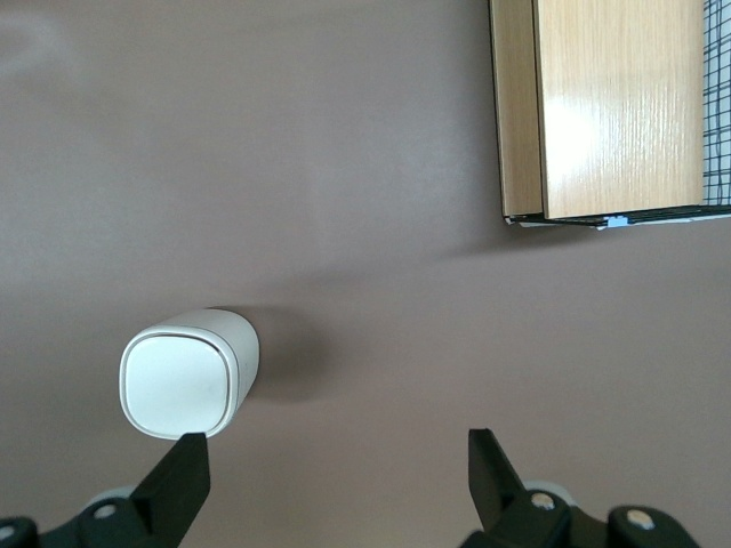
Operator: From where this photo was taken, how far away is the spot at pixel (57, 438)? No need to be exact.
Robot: ~642 millimetres
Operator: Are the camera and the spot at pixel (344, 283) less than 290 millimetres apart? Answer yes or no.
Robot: no
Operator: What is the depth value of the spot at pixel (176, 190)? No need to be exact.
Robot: ~592 millimetres
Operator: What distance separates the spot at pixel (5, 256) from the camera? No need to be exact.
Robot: ~607 millimetres
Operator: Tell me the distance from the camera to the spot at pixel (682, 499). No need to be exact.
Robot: ~643 millimetres
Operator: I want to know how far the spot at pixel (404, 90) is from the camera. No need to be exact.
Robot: ~575 millimetres
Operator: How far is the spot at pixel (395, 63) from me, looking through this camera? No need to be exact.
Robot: ~571 millimetres
